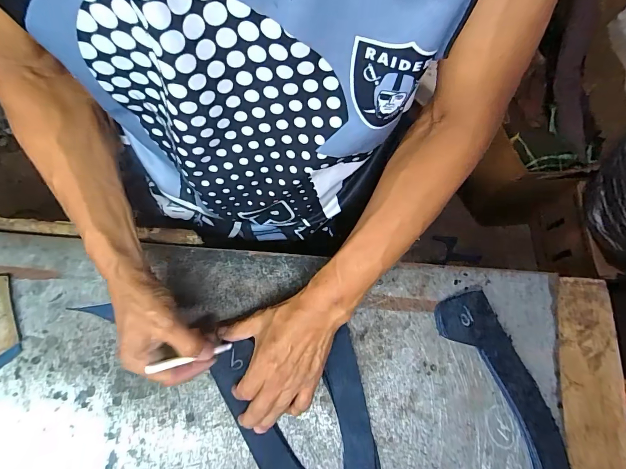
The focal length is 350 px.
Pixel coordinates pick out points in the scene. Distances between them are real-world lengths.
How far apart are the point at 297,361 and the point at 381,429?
147 millimetres

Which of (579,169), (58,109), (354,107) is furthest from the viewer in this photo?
(579,169)

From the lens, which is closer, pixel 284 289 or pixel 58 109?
pixel 58 109

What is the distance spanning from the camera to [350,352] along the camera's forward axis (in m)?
0.42

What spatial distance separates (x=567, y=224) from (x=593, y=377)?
1.00 meters

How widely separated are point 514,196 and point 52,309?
139.6cm

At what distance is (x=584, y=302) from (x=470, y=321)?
6.73 inches

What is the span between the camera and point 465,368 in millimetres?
428

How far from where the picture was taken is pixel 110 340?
0.42 metres

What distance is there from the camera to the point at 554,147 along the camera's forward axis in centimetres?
132.3

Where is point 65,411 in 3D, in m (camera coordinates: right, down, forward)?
(-0.282, 0.201, 0.405)

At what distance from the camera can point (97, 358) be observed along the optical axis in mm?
415

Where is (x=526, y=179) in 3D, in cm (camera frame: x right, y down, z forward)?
(78.9, -20.3, 126.5)

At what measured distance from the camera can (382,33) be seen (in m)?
0.20

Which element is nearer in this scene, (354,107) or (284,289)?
(354,107)

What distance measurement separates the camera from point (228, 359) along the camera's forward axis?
41.1cm

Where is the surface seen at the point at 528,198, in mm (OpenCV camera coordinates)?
(794, -134, 1266)

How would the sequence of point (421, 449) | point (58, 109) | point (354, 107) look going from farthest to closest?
1. point (421, 449)
2. point (58, 109)
3. point (354, 107)

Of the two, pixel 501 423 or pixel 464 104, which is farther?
pixel 501 423

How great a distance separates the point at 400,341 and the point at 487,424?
135 millimetres

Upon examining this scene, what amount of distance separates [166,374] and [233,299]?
116 millimetres

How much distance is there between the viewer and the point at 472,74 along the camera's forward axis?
0.25 meters

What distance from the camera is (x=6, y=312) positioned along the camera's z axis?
1.356 ft
